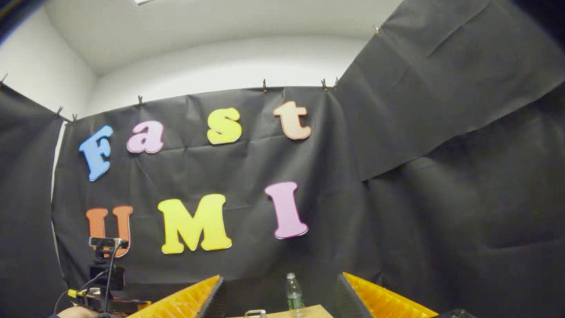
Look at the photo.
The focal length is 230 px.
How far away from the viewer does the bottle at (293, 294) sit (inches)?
Depth: 25.7 inches.
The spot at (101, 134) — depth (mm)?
About 1089 millimetres.
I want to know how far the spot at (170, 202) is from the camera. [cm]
I'd say 98.8 centimetres.
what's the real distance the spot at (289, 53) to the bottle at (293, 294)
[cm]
They're about 245.3 centimetres apart.
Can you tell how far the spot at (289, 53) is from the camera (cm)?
Somewhere near 221.9 centimetres.
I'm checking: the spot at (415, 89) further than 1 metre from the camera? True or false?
False
